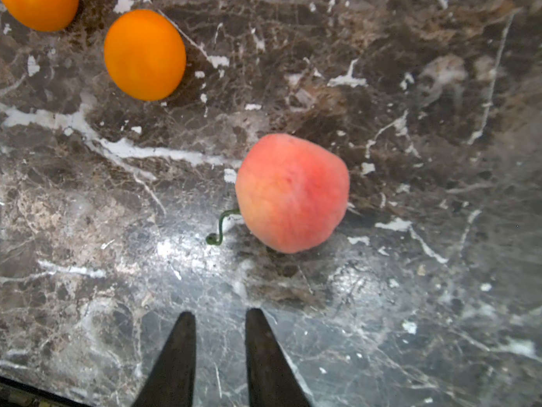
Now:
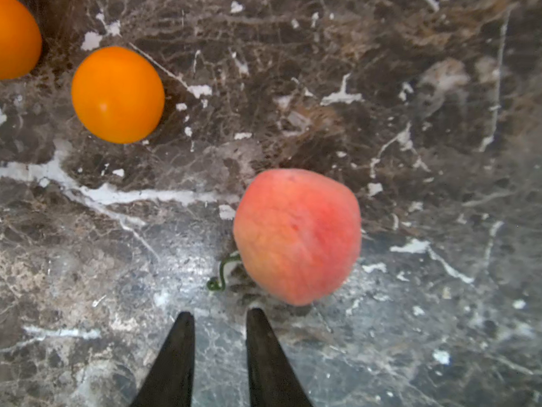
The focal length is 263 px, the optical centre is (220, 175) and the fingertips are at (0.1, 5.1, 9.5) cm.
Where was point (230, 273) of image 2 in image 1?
[228, 230]
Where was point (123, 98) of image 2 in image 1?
[150, 59]
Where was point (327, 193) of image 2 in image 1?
[321, 157]
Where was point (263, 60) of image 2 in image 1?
[279, 38]
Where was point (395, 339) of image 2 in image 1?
[369, 306]
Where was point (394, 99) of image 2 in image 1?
[395, 87]
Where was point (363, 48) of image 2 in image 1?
[373, 36]
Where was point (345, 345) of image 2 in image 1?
[324, 307]
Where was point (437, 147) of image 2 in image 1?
[429, 136]
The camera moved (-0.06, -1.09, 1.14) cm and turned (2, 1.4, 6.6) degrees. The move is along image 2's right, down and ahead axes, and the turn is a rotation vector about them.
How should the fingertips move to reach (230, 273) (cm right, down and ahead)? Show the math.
In image 1: (228, 230)
Lens distortion: small, but non-square pixels can throw off triangulation
Depth ≈ 11.9 cm
Right of the camera ≈ 0.5 cm
Down from the camera ≈ 4.1 cm
From the fingertips = (right, down, depth) − fingertips = (0.5, 4.1, 11.9) − (0.1, 5.1, 9.5) = (0.4, -1.0, 2.4) cm
Between the fingers? no
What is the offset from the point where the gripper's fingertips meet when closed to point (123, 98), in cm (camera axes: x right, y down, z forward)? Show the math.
In image 1: (150, 59)
Lens distortion: small, but non-square pixels can throw off triangulation
Depth ≈ 9.1 cm
Right of the camera ≈ -3.4 cm
Down from the camera ≈ -2.5 cm
From the fingertips = (right, down, depth) − fingertips = (-3.4, -2.5, 9.1) − (0.1, 5.1, 9.5) = (-3.5, -7.6, -0.4) cm
Between the fingers? no
